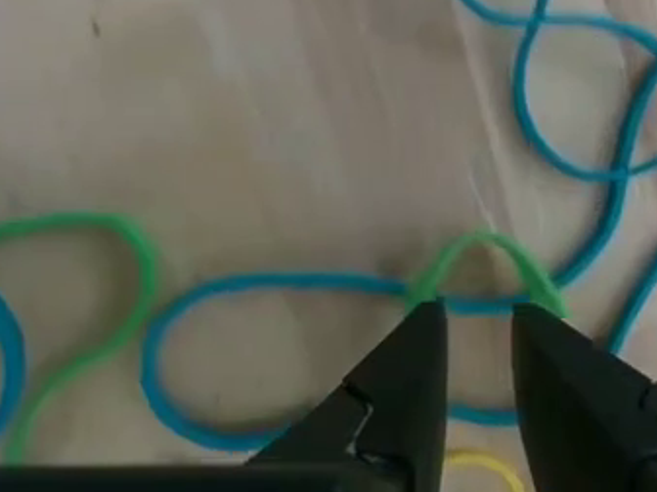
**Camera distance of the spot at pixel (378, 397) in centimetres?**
In camera coordinates, the spot at pixel (378, 397) has a depth of 7.1cm.

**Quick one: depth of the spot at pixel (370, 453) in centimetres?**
Seen from the camera, the spot at pixel (370, 453) lies at a depth of 6.0cm.

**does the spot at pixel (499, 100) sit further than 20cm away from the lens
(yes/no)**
No.

